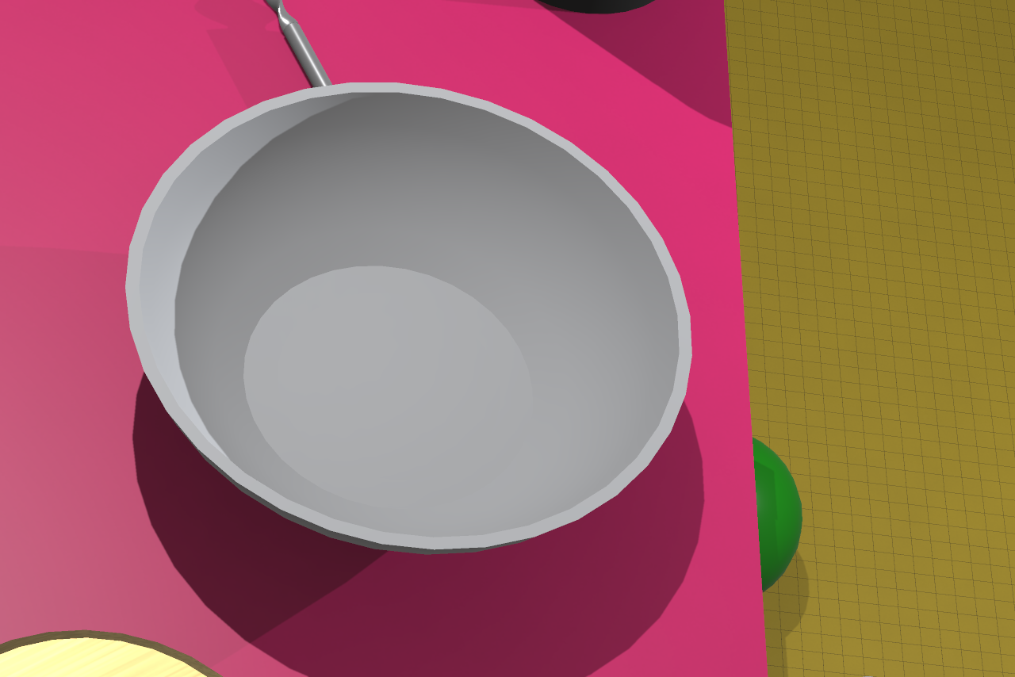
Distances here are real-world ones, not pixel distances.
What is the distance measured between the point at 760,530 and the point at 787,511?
0.055 ft

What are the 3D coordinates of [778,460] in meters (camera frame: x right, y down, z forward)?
(0.107, 0.048, 1.054)

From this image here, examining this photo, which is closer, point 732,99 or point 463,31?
point 463,31

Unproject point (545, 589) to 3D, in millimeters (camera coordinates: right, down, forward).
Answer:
(9, 57, 605)

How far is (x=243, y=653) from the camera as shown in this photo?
0.580 meters

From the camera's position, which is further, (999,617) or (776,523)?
(999,617)

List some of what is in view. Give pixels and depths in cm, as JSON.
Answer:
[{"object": "bowl", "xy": [407, 317], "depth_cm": 63.6}]

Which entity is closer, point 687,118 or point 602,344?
point 602,344

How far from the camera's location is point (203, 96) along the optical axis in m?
0.668

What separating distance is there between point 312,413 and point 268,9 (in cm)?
12.7

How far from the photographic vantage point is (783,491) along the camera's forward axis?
1.043m

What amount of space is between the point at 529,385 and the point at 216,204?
0.085 metres

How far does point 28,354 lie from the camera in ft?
2.012

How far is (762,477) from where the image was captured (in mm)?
1038

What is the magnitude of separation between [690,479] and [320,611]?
0.320 ft

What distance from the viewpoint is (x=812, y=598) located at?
1.095 m

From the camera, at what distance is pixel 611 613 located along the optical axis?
1.985 ft

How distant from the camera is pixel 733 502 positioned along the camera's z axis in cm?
62.9
